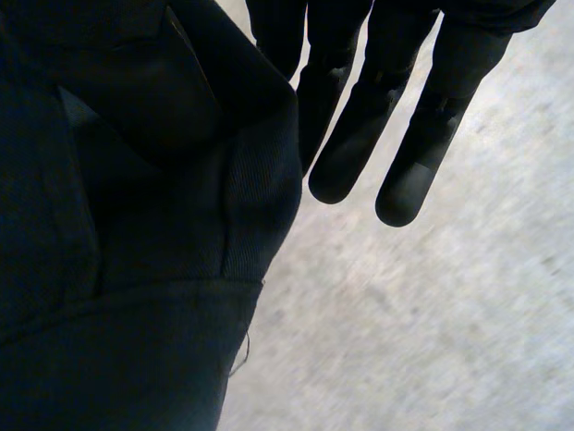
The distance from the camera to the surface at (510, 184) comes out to 28.2 inches.
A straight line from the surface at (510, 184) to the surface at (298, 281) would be 18.1 inches long.
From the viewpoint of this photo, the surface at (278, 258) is 28.5 inches away.
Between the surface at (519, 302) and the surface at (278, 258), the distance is 17.9 inches.
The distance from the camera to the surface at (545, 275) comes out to 26.6 inches.
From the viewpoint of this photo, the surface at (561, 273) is 26.5 inches away.
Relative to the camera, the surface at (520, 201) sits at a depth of 27.8 inches.
